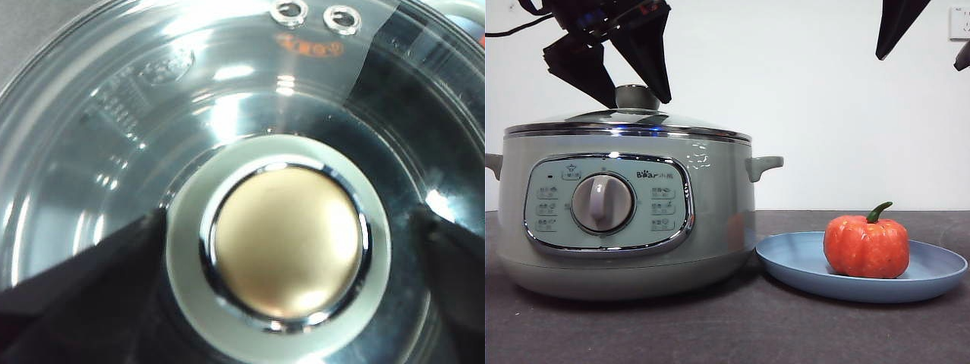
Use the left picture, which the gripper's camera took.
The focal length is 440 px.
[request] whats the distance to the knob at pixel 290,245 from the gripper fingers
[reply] 1.7 centimeters
